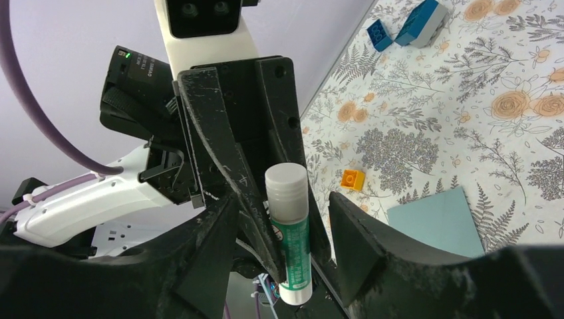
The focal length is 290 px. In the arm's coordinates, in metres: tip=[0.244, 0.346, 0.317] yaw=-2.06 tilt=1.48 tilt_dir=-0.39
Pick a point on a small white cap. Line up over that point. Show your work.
Small white cap: pixel (286, 174)
Where the gripper would land: (303, 205)
Error right in the picture ~ 0.015 m (measured parallel to the ground, though from here the point appears left of the landing spot)
Error up in the picture ~ 0.004 m
Picture right, in the arm's axes = (cos(yaw), sin(yaw)) = (cos(-2.06), sin(-2.06)) = (-0.470, -0.883)
Picture up, in the arm's axes = (-sin(yaw), cos(yaw)) = (0.883, -0.470)
Move = error right * picture right + error up * picture up = 0.015 * (-0.470, -0.883) + 0.004 * (0.883, -0.470) = (-0.004, -0.015) m
Goal = tip + move = (0.244, 0.346) + (-0.004, -0.015) = (0.240, 0.331) m
Distance to move = sqrt((-0.004)**2 + (-0.015)**2) = 0.016 m
Already lined up (within 0.02 m)? 0.016 < 0.02, so yes
